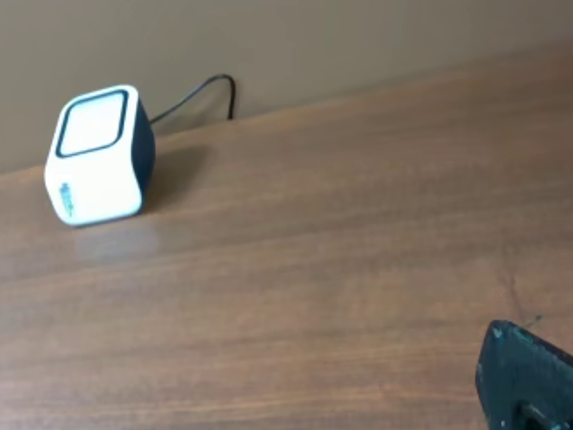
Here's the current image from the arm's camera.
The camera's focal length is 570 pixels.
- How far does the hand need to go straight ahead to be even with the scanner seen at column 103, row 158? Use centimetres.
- 38.7 cm
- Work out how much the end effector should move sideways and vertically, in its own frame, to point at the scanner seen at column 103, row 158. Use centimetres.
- Left: 9.5 cm, then down: 15.8 cm
